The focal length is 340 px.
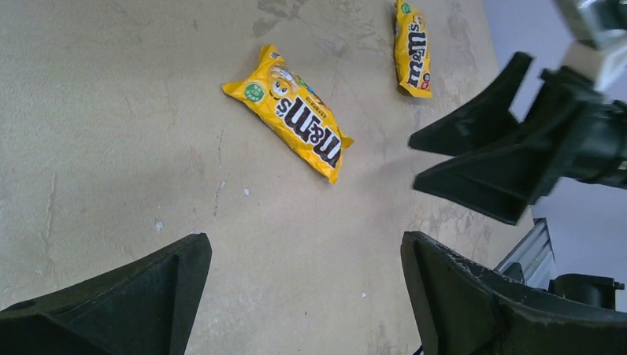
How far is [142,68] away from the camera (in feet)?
0.779

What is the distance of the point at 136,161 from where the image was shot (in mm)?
226

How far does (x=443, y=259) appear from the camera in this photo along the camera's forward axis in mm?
106

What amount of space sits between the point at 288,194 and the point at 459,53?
0.438m

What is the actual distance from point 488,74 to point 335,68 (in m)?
0.421

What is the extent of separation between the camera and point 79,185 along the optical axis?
0.205 meters

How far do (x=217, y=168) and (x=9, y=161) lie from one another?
11.8 centimetres

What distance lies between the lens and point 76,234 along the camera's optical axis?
0.200 metres

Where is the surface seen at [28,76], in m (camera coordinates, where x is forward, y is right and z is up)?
(0.197, -0.162, 0.057)

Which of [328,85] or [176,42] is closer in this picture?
[176,42]

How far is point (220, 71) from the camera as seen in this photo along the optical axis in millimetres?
275

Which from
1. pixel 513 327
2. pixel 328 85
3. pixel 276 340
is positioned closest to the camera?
pixel 513 327

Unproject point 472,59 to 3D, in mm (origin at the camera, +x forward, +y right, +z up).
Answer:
(596, 284, 211)

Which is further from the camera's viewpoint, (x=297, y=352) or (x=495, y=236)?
(x=495, y=236)

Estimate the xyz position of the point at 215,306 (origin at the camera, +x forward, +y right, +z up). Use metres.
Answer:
(0.245, -0.071, -0.094)

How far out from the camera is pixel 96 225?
0.207 metres

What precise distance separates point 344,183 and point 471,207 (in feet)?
0.422

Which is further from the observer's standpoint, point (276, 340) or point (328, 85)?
point (328, 85)

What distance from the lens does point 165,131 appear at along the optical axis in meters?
0.241

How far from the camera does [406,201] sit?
41.1cm

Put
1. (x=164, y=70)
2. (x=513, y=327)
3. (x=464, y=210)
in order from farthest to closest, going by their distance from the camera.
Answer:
1. (x=464, y=210)
2. (x=164, y=70)
3. (x=513, y=327)

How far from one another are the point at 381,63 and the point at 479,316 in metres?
0.383

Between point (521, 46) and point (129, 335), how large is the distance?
79.0 cm
